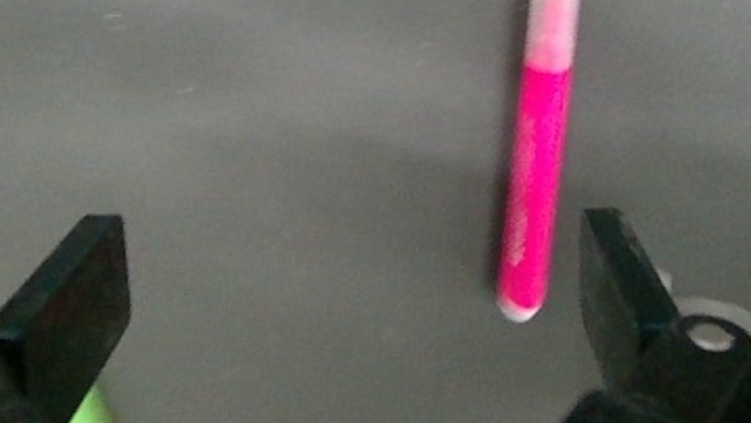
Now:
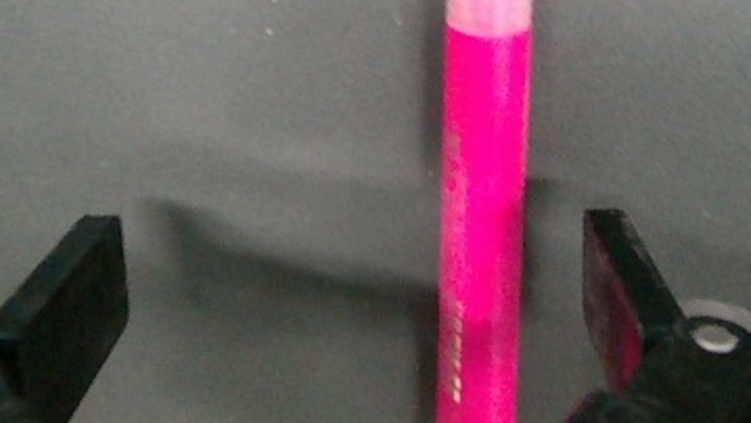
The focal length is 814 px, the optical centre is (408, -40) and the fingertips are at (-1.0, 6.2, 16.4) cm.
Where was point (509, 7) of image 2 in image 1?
[564, 55]
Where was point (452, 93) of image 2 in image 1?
[525, 98]
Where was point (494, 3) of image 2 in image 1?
[555, 52]
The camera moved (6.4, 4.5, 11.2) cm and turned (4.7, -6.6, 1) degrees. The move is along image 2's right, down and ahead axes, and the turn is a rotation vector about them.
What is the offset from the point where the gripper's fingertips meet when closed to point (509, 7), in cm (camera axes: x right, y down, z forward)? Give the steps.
In image 1: (564, 55)
Lens distortion: small
With the camera's turn undone = (564, 55) rotated by (-4.7, 6.6, -1) degrees = (669, 124)
Parallax in x = 669 − 509 = 160 px
Pixels from centre = 669 − 408 = 261 px
Depth = (focal length × move right − pixels from centre × move ahead) ÷ parallax = (814 × 6.4 − 261 × 11.2) ÷ 160 = (5209.6 − 2923.2) ÷ 160 = 2286.4 ÷ 160 = 14.3 cm
Right of the camera = (x − centre x) × depth ÷ focal length = (509 − 408) × 14.3 ÷ 814 = 1.8 cm
Down from the camera = (y − centre y) × depth ÷ focal length = (7 − (-40)) × 14.3 ÷ 814 = 0.8 cm
Offset = (right, down, depth) − fingertips = (1.8, 0.8, 14.3) − (-1.0, 6.2, 16.4) = (2.8, -5.4, -2.1) cm
Between the fingers? no
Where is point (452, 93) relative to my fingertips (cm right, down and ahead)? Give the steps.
In image 1: (525, 98)
Lens distortion: small
With the camera's turn undone = (525, 98) rotated by (-4.7, 6.6, -1) degrees = (629, 169)
Parallax in x = 629 − 452 = 177 px
Pixels from centre = 629 − 408 = 221 px
Depth = (focal length × move right − pixels from centre × move ahead) ÷ parallax = (814 × 6.4 − 221 × 11.2) ÷ 177 = (5209.6 − 2475.2) ÷ 177 = 2734.4 ÷ 177 = 15.4 cm
Right of the camera = (x − centre x) × depth ÷ focal length = (452 − 408) × 15.4 ÷ 814 = 0.8 cm
Down from the camera = (y − centre y) × depth ÷ focal length = (93 − (-40)) × 15.4 ÷ 814 = 2.5 cm
Offset = (right, down, depth) − fingertips = (0.8, 2.5, 15.4) − (-1.0, 6.2, 16.4) = (1.8, -3.7, -1.0) cm
Between the fingers? no
